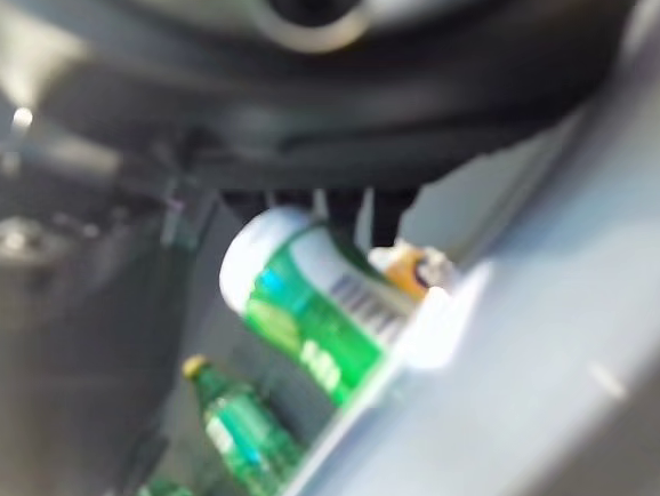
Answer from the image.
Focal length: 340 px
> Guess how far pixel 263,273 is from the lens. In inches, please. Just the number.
4.8
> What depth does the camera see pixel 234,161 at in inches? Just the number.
2.6
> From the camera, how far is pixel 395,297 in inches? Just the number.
4.6
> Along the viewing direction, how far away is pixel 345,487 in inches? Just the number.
2.8
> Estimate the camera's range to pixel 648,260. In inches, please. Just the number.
1.7
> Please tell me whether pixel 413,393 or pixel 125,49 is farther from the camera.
pixel 413,393
